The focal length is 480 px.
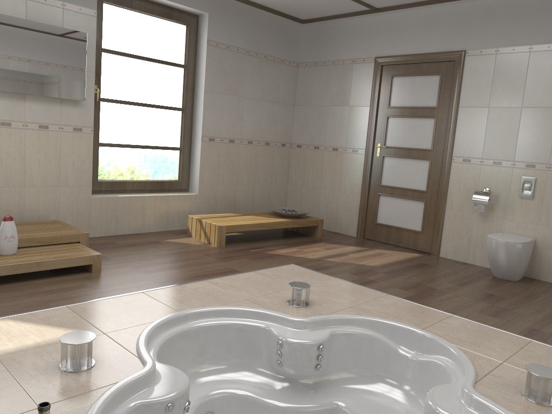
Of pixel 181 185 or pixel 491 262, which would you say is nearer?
pixel 491 262

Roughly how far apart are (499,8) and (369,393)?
12.5 ft

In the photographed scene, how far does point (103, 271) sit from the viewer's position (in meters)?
3.60

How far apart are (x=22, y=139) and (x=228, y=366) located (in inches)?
107

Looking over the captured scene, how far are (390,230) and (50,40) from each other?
3.93 metres

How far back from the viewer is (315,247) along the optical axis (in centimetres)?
504

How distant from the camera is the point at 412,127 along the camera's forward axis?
529 centimetres

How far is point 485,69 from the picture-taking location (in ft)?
15.4

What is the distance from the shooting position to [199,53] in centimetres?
541

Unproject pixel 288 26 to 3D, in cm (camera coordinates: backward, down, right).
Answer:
(-616, -233, 16)

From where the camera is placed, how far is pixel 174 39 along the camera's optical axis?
5.23 metres

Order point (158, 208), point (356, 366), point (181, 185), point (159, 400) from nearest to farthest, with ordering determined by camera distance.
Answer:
point (159, 400) → point (356, 366) → point (158, 208) → point (181, 185)

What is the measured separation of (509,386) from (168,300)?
78.6 inches

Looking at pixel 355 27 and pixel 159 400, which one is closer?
pixel 159 400

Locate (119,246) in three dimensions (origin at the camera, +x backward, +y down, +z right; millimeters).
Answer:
(-4416, 366, -1442)

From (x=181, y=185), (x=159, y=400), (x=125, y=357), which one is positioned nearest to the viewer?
(x=159, y=400)

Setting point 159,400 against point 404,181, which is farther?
point 404,181

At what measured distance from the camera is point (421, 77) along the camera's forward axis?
17.0 ft

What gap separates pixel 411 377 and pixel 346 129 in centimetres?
362

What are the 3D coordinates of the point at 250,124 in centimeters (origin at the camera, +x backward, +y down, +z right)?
(-595, -103, -32)

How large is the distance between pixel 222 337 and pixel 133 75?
3171 mm

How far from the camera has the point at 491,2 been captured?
15.2 ft

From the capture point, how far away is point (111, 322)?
2.67 metres
